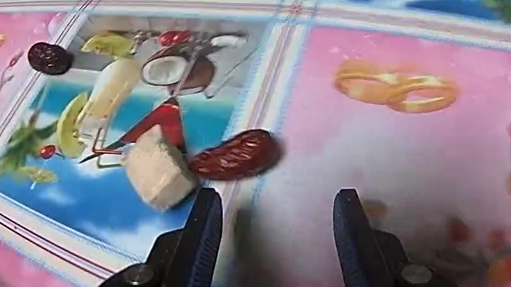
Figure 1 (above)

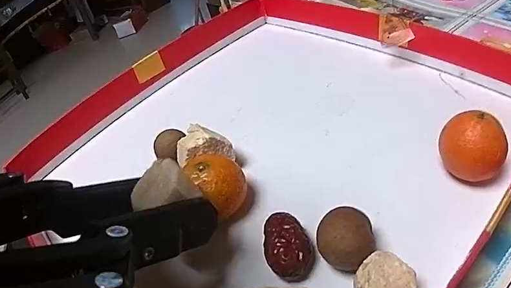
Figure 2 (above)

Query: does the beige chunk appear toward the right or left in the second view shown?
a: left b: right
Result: b: right
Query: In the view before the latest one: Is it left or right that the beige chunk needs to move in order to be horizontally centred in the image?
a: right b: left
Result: a: right
